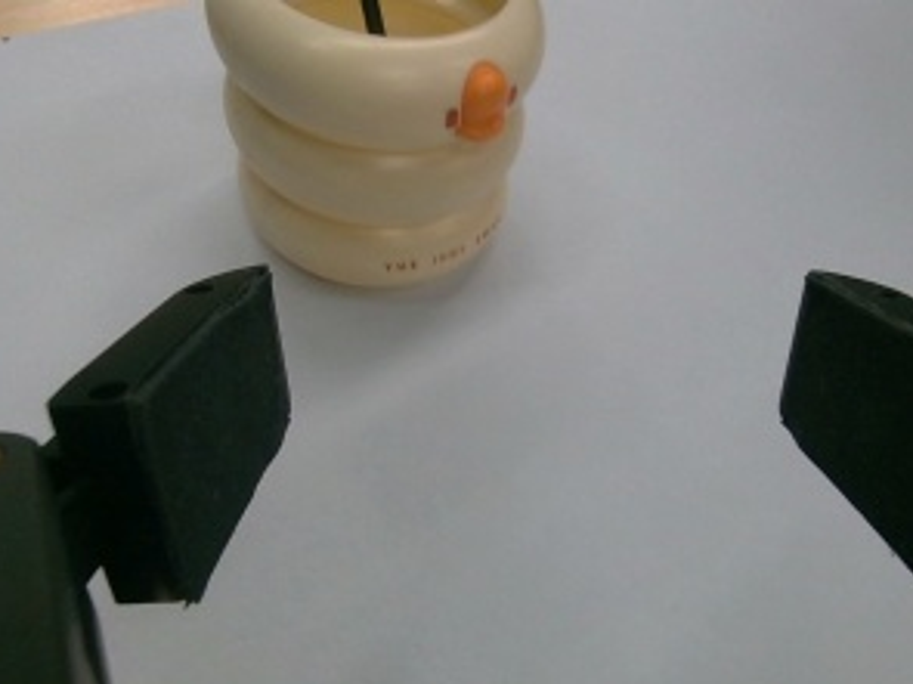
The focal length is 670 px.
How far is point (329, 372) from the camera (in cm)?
23.3
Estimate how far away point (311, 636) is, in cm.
18.6
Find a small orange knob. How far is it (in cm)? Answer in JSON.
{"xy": [478, 100], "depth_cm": 18.6}
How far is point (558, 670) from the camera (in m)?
0.19
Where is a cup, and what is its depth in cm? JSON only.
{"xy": [376, 131], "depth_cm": 18.7}
